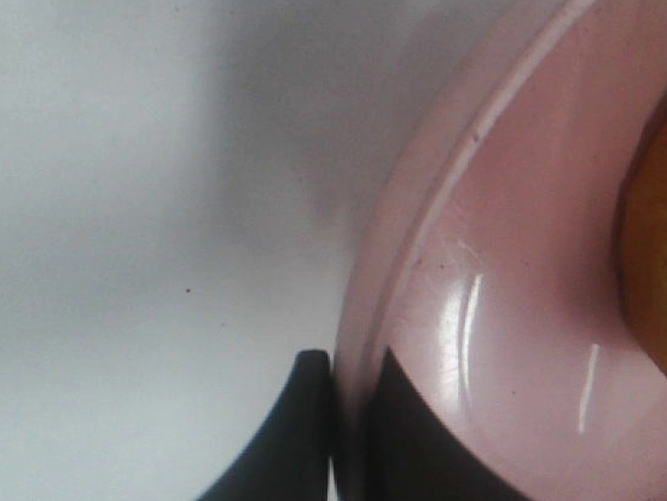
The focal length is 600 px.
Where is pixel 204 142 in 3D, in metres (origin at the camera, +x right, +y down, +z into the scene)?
(-0.030, -0.025, 0.139)

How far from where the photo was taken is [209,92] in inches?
5.30

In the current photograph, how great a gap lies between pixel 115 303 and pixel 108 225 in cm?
2.0

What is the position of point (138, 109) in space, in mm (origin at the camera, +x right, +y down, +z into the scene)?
(-42, -30, 130)

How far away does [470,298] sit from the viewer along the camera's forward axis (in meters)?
0.13

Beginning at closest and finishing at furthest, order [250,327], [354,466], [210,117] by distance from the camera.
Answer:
[354,466] → [210,117] → [250,327]

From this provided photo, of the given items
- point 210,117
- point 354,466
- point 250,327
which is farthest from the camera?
point 250,327

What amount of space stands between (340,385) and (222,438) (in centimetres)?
8.5

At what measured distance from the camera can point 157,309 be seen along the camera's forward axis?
0.493ft

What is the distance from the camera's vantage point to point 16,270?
0.13 meters

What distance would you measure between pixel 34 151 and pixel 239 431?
93 millimetres

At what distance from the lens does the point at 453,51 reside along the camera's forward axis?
5.96 inches

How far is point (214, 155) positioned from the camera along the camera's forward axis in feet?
0.46

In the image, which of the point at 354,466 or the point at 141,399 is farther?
the point at 141,399

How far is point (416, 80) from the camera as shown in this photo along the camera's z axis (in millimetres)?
151

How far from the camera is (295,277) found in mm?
161

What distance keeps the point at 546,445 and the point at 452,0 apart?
11.0 centimetres

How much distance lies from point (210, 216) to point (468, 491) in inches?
3.74

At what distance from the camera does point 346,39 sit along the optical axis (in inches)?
5.55

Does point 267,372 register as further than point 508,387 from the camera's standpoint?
Yes

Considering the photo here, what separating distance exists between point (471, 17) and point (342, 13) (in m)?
0.03

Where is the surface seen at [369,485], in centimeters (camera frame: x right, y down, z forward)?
(0.4, 2.7, 7.2)

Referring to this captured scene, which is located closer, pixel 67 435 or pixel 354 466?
pixel 354 466
